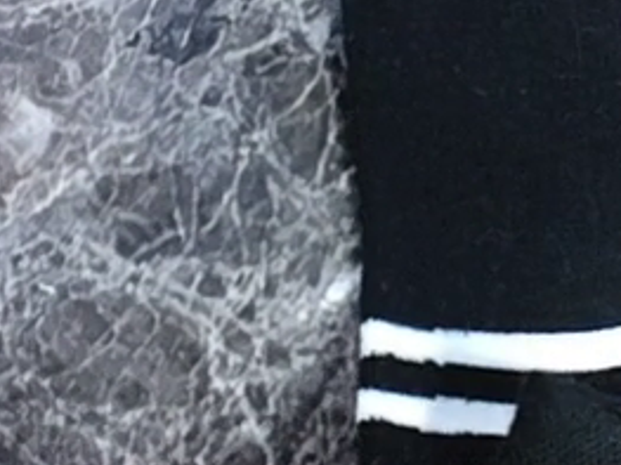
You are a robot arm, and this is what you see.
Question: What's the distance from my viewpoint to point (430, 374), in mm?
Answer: approx. 110 millimetres

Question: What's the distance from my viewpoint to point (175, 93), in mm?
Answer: approx. 116 millimetres

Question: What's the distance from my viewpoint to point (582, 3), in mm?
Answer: approx. 121 millimetres

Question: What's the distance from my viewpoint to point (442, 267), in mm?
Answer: approx. 112 millimetres

